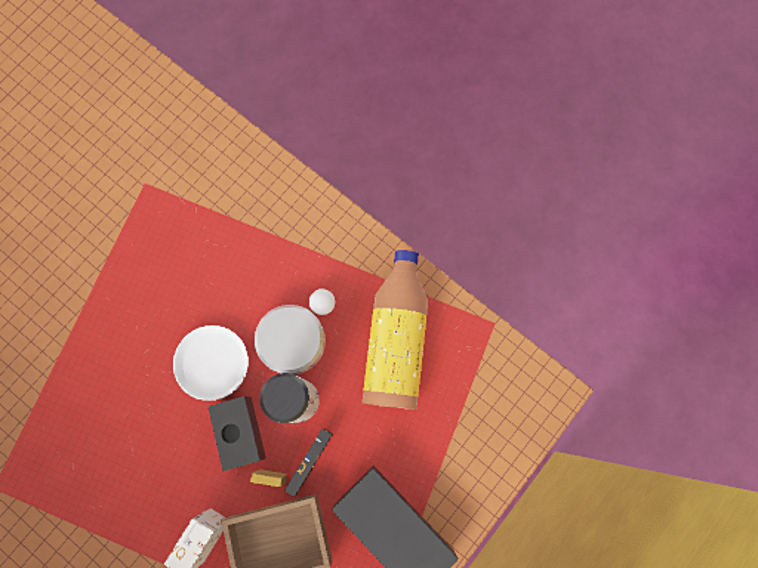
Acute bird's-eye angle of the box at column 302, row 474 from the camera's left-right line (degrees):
59 degrees
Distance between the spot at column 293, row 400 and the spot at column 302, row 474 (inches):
5.2 in
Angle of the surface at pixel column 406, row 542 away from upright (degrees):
90 degrees
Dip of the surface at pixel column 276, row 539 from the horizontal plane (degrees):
0 degrees
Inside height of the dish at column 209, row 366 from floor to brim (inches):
0.6 in
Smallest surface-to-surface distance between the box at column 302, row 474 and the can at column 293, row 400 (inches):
0.8 in
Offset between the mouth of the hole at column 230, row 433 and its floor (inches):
0.7 in
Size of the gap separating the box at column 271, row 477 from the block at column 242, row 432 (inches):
0.4 in
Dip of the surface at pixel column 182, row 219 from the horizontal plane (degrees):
0 degrees
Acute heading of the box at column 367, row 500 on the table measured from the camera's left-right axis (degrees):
46 degrees
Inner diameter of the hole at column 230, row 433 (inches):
0.9 in
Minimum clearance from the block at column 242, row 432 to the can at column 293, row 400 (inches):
1.2 in
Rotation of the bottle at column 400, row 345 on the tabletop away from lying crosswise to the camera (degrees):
83 degrees
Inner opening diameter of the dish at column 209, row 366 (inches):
3.5 in
